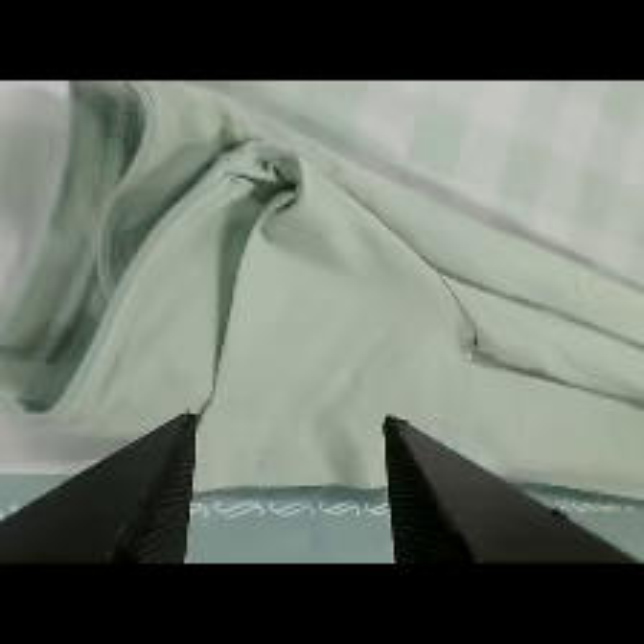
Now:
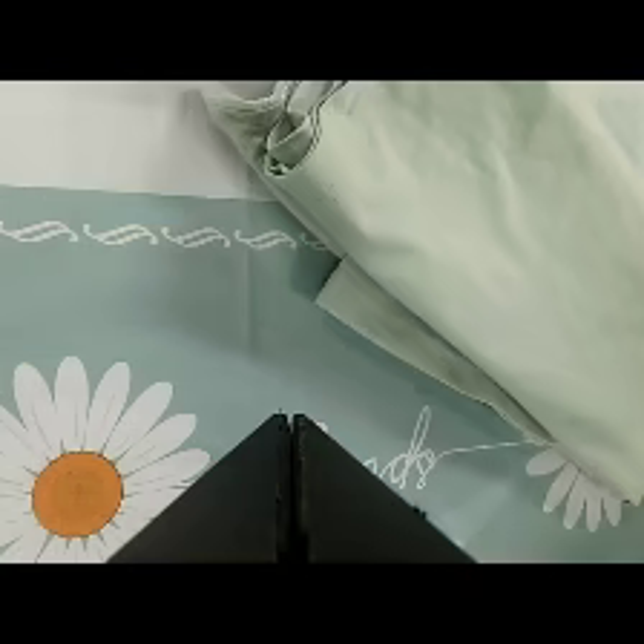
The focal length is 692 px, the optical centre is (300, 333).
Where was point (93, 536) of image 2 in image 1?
out of view
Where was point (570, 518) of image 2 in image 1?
out of view
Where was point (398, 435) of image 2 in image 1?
out of view
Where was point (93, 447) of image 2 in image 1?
out of view
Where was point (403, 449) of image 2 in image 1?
out of view
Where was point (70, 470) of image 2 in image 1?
out of view
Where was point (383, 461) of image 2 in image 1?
out of view
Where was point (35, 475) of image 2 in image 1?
out of view
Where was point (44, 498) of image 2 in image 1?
out of view
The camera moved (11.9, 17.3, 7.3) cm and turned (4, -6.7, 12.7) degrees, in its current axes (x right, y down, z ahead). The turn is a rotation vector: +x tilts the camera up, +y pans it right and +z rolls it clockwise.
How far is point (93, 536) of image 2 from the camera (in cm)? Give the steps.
Same point in image 1: out of view, so can't triangulate
Estimated depth ≈ 30.4 cm
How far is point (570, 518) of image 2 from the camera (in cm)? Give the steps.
Same point in image 1: out of view, so can't triangulate
Estimated depth ≈ 42.8 cm
